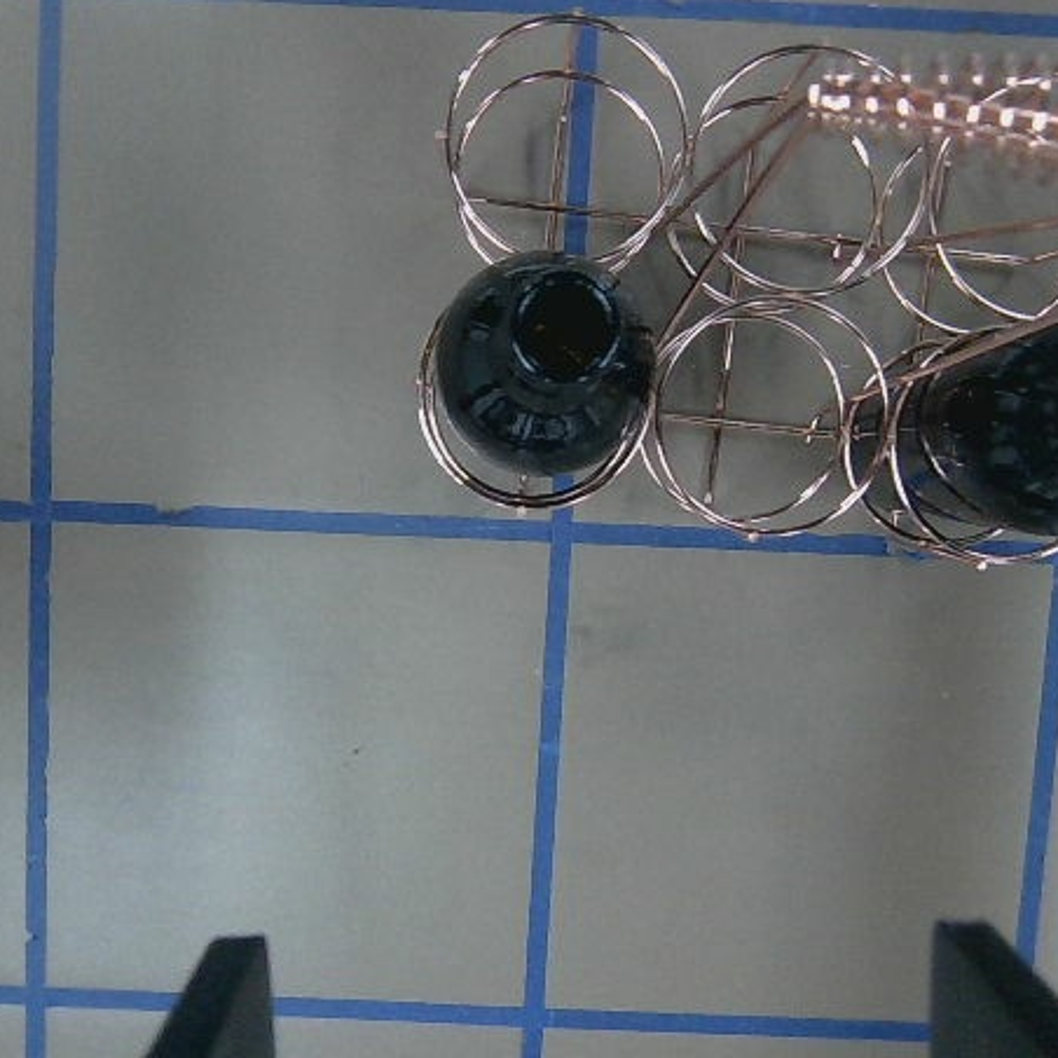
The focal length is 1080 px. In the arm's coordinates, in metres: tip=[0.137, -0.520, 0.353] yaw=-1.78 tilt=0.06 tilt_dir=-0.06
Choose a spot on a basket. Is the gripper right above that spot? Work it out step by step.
Basket: at (1035, 108)
Spot straight below the gripper: (548, 646)
Gap right in the picture ≈ 0.077 m
Gap up in the picture ≈ 0.131 m
Picture right, in the arm's axes = (cos(yaw), sin(yaw)) = (cos(-1.78), sin(-1.78)) = (-0.208, -0.978)
Picture up, in the arm's axes = (-sin(yaw), cos(yaw)) = (0.978, -0.208)
Move = gap right × picture right + gap up × picture up = 0.077 × (-0.208, -0.978) + 0.131 × (0.978, -0.208) = (0.112, -0.103) m
New position = tip + move = (0.137, -0.520) + (0.112, -0.103) = (0.249, -0.623) m
Distance to move = √(0.112² + (-0.103)²) = 0.152 m
Lined up (within 0.02 m)? 0.152 ≥ 0.02, so no
